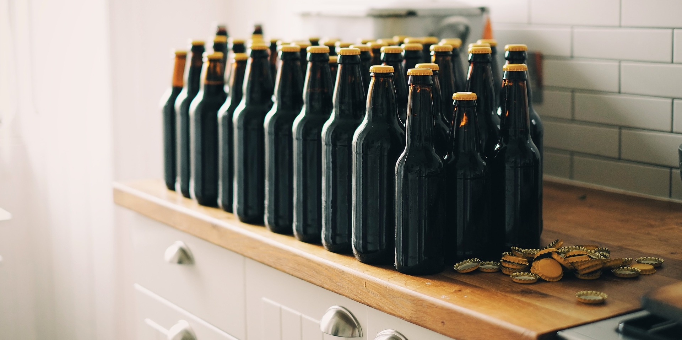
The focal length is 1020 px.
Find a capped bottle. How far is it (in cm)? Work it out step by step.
Location: (420, 185)
Edge pixels: (418, 273), (420, 68)
Apparent span = sqrt((420 - 418)^2 + (273 - 68)^2) = 205 px
Physical span ≈ 24.7 cm
Distance = focal length * physical span / apparent span = 1020 * 24.7 / 205 = 122.9 cm
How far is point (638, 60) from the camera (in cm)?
160.1
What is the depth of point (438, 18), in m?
1.728
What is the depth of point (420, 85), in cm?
122.5
